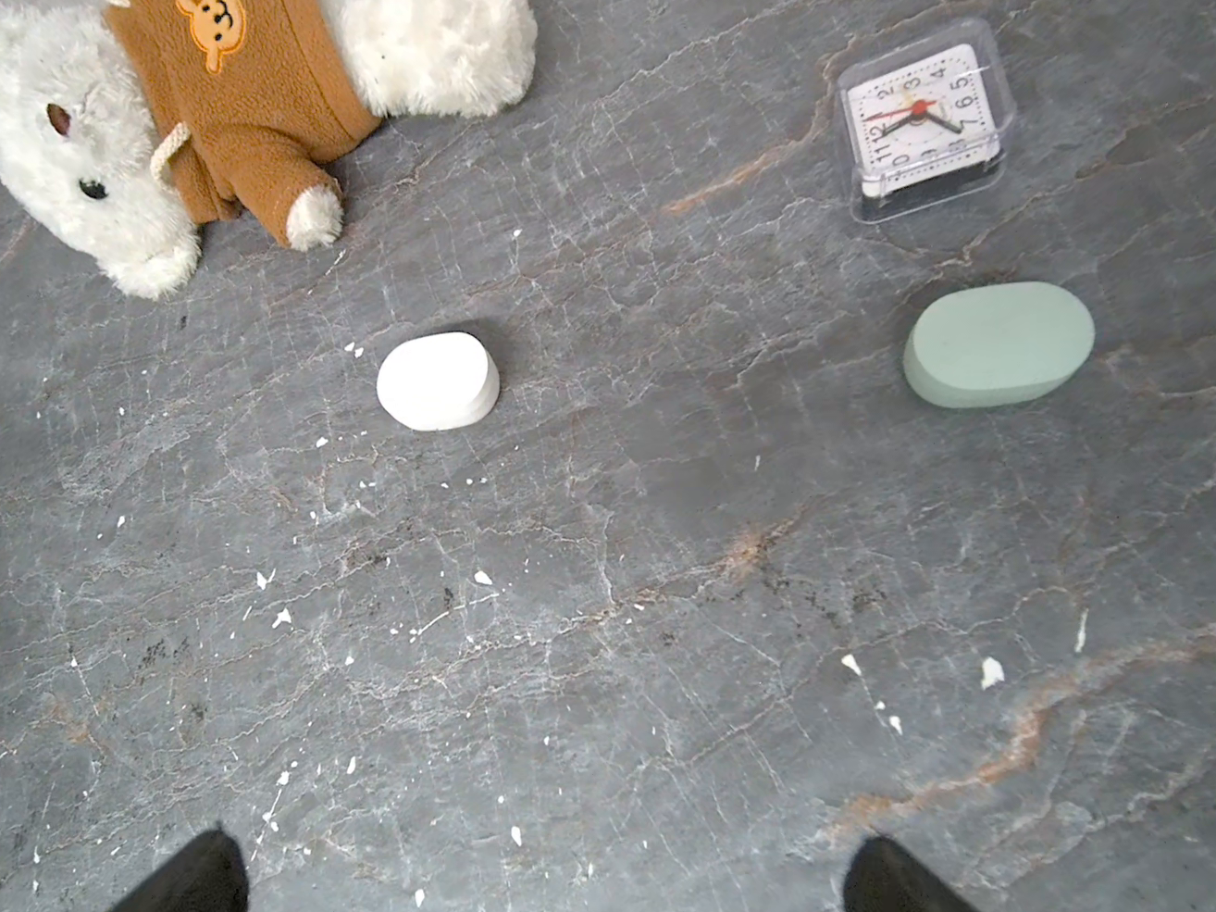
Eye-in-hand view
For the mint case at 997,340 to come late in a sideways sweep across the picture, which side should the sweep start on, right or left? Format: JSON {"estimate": "left"}
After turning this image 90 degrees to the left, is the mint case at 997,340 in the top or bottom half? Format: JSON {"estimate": "top"}
